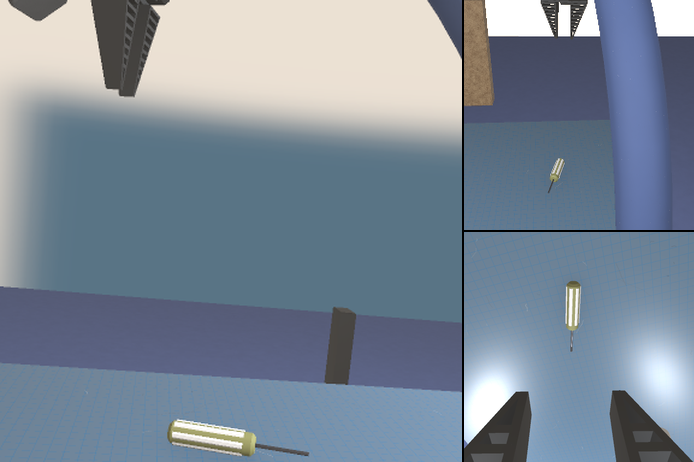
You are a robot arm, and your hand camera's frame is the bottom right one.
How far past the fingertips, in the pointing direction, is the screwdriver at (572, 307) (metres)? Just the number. 0.271
